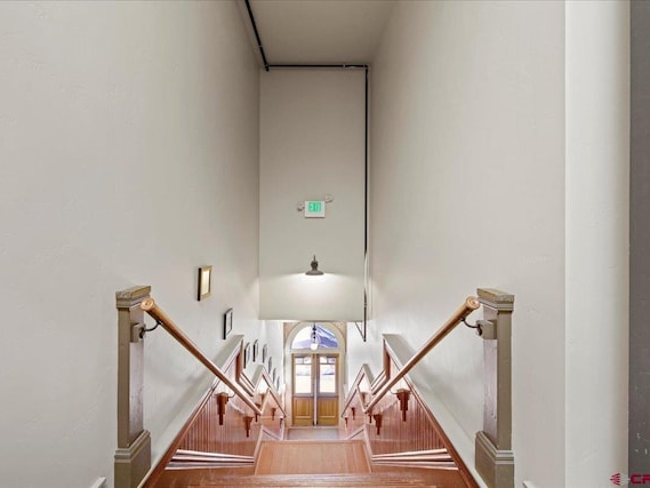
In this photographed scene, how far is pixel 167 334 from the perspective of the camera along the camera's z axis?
210 centimetres

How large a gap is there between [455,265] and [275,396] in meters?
5.37

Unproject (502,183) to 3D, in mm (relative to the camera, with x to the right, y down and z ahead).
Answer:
(635, -217, 1557)

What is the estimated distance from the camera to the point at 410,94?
3072 mm

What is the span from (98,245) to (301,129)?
13.8 ft

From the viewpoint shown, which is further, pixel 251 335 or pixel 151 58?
pixel 251 335

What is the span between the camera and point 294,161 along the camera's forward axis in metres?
5.33

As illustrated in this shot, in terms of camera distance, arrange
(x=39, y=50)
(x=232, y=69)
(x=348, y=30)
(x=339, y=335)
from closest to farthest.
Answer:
(x=39, y=50) < (x=232, y=69) < (x=348, y=30) < (x=339, y=335)

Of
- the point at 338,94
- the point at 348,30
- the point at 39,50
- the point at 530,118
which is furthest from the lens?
the point at 338,94

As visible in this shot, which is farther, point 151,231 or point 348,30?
point 348,30

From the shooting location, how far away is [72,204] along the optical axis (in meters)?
1.25

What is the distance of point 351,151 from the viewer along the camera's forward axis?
536 cm

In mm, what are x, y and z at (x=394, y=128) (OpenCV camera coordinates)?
(594, -986, 3689)

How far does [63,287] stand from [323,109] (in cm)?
455

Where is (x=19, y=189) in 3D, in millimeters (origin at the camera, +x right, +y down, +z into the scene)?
(-747, -134, 1039)

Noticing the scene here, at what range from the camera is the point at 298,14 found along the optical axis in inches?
160

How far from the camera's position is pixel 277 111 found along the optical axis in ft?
17.4

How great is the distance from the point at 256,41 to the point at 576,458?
456cm

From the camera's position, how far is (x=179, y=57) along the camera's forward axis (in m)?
2.28

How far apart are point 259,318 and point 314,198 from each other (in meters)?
1.67

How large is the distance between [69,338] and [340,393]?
31.8 ft

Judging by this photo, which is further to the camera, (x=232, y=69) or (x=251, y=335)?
(x=251, y=335)

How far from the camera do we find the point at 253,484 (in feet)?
8.16
